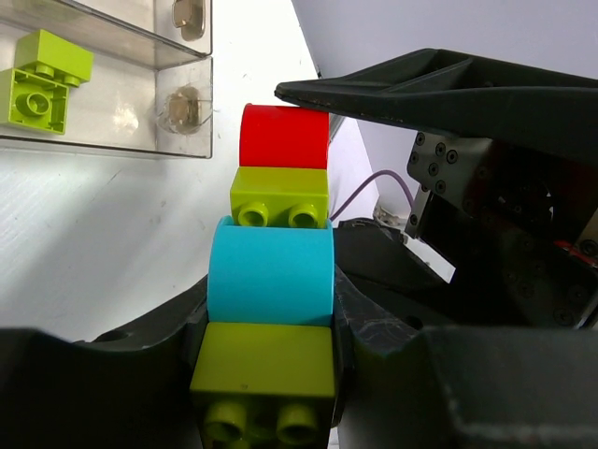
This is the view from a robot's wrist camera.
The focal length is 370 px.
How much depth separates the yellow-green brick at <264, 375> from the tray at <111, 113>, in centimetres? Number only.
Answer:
20.5
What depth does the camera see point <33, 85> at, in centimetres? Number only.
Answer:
23.0
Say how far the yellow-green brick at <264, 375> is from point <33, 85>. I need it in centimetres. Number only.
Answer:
24.8
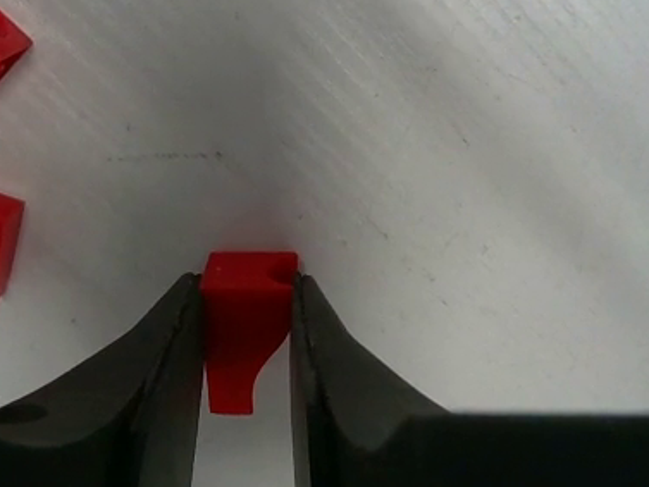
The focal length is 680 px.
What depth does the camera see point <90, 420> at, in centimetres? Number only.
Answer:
7.3
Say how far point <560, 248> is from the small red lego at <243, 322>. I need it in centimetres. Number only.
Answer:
7.0
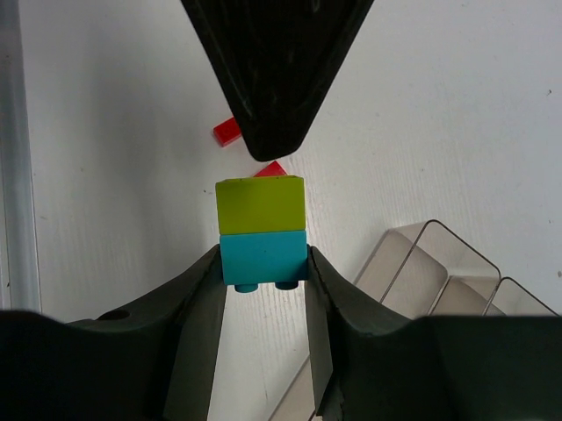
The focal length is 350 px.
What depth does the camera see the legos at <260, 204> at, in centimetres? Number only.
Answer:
12.3
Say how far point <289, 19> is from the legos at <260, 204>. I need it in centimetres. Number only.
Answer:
6.6
